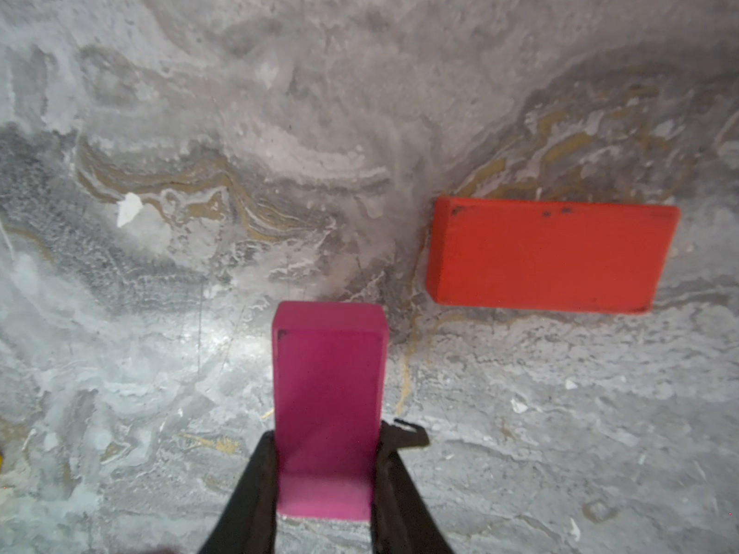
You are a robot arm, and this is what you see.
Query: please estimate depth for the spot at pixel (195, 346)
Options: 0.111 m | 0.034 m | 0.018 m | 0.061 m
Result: 0.111 m
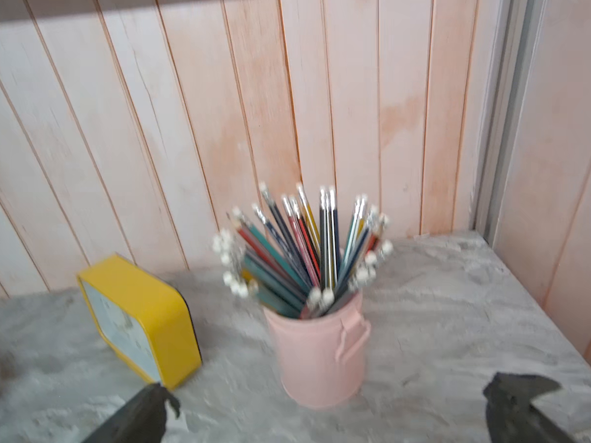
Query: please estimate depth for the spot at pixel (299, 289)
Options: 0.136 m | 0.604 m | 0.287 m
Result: 0.287 m
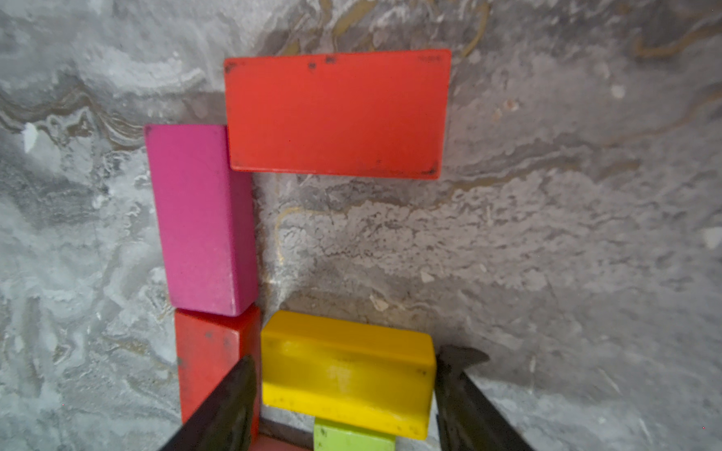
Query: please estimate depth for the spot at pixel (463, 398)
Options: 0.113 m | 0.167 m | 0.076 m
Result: 0.076 m
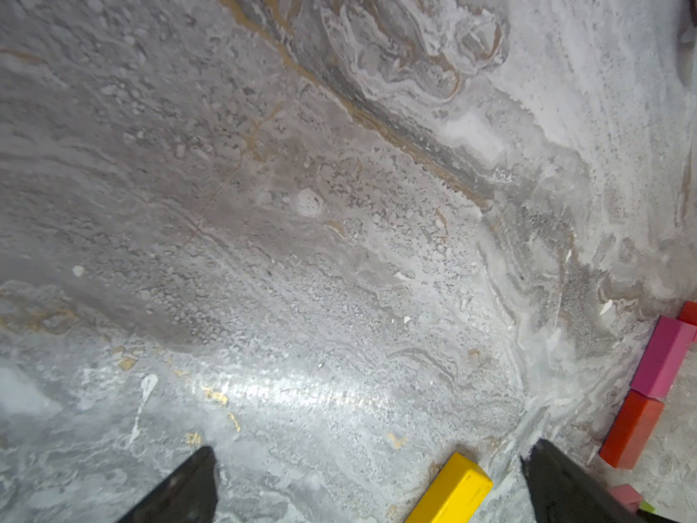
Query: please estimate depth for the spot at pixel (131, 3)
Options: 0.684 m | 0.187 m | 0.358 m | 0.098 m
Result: 0.098 m
